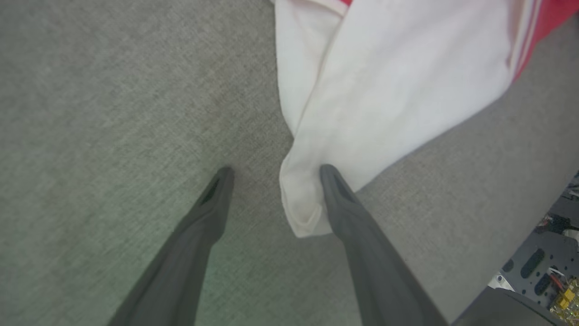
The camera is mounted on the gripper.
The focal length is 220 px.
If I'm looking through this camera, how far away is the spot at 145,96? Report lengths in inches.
I'd say 3.7 in.
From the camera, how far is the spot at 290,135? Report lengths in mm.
About 99 mm.
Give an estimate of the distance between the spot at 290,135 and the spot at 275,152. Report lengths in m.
Approximately 0.010 m.
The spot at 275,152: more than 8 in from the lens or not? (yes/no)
No.
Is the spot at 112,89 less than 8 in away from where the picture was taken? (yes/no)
Yes.
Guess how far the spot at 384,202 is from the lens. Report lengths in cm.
Depth: 10.7 cm.
